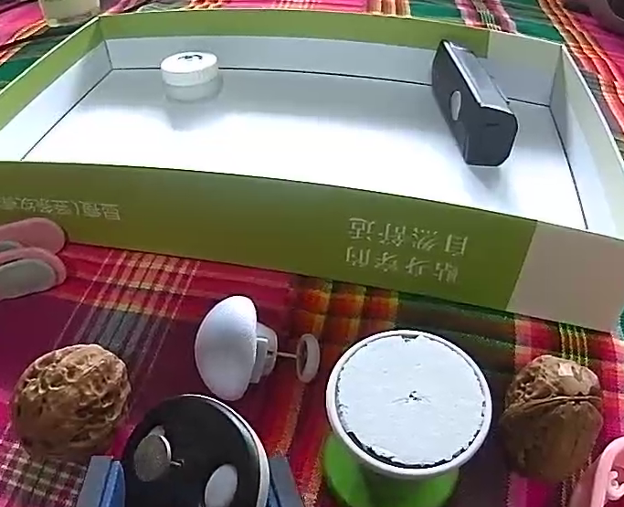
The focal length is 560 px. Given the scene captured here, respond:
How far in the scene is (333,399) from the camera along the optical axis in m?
0.108

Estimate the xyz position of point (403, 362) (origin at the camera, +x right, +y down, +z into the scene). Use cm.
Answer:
(1.9, 2.2, 11.4)

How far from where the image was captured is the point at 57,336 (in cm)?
15.7

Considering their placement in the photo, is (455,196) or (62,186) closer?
(62,186)

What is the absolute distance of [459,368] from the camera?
0.371 feet

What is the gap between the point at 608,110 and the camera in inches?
10.64

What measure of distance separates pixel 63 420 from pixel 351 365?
0.064 m

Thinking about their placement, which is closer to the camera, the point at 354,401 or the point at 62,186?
the point at 354,401

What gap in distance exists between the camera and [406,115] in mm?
248

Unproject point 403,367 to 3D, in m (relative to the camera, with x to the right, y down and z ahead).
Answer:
(0.019, 0.023, 0.113)

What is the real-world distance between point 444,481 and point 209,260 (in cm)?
10.0

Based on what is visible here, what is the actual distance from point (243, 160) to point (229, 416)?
0.443ft

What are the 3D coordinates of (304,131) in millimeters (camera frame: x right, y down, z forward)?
(-2, -52, 238)

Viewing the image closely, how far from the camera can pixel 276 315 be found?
163 mm

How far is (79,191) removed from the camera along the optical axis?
166mm

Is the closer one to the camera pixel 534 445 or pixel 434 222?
pixel 534 445

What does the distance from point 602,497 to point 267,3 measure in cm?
36.9

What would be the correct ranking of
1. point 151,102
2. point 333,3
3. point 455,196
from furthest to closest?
point 333,3
point 151,102
point 455,196

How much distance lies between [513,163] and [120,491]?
0.636ft

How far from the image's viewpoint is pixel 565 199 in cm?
20.6

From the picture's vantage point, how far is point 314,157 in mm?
222

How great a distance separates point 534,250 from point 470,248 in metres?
0.018

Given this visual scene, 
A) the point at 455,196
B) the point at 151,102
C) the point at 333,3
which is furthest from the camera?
the point at 333,3
